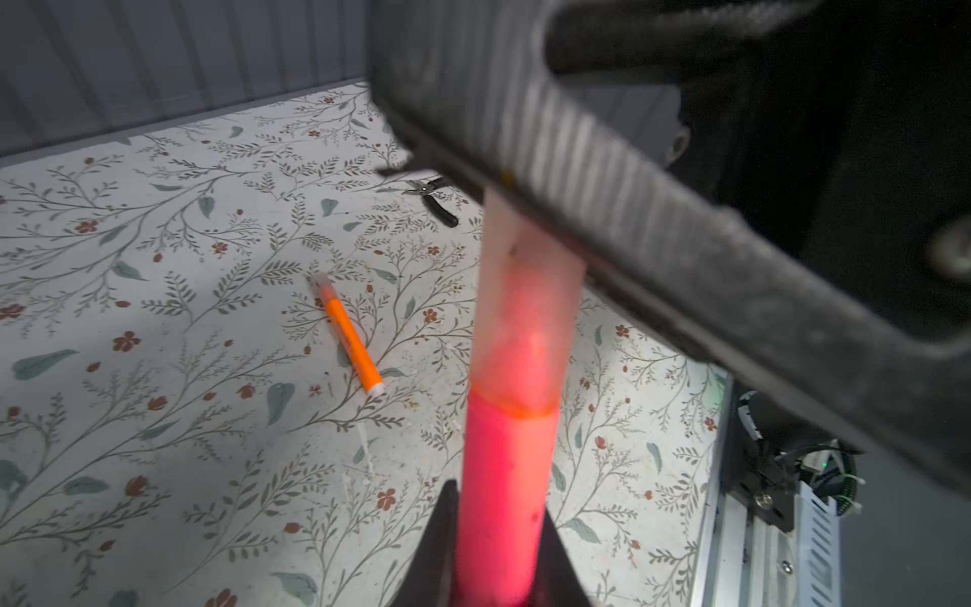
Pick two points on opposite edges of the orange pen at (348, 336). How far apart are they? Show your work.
Actual span ≈ 13.4 cm
Opposite edges: (316, 272), (379, 396)
Span in pixels = √((379 - 316)² + (396 - 272)²) = 139 px
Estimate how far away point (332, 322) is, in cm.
32.4
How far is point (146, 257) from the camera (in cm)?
31.1
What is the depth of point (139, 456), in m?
0.23
